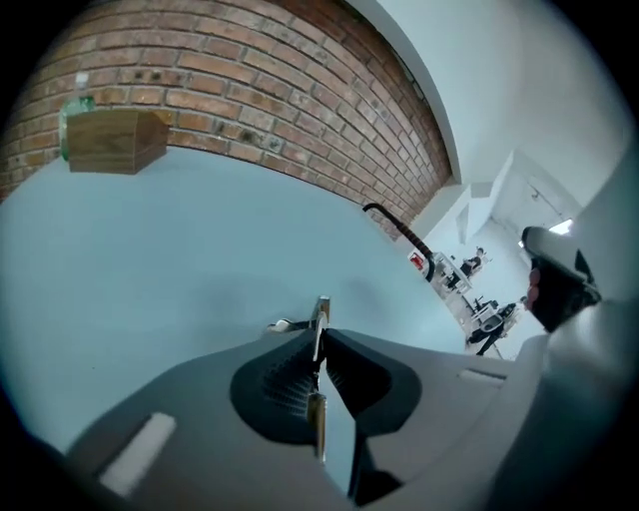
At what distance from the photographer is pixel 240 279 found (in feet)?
0.52

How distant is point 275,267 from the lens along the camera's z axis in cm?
19.8

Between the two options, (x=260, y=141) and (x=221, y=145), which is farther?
(x=260, y=141)

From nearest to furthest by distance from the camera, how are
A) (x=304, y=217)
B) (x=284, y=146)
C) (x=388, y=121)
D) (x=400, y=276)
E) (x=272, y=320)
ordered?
(x=272, y=320) < (x=304, y=217) < (x=400, y=276) < (x=284, y=146) < (x=388, y=121)

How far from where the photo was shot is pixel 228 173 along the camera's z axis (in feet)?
1.05

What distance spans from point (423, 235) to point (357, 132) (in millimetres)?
1154

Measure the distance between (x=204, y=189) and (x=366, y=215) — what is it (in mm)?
686

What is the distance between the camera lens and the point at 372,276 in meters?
0.32

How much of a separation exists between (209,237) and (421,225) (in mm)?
1590

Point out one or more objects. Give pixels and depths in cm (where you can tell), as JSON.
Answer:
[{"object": "wooden box", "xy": [109, 140]}, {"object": "light blue table", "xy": [179, 251], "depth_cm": 13.5}, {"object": "green-capped bottle", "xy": [76, 109]}]

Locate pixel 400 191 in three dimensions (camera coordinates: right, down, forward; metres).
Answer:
(0.557, -0.438, 0.913)

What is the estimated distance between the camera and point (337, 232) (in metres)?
0.39

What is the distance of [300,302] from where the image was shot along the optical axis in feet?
0.59

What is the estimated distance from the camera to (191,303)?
0.363 ft

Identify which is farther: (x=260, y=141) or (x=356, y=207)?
(x=356, y=207)

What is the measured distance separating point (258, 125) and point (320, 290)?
53.1cm

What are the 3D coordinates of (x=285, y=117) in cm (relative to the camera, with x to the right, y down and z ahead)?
(-11.3, -45.2, 38.5)

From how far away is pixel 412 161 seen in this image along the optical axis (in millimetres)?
748
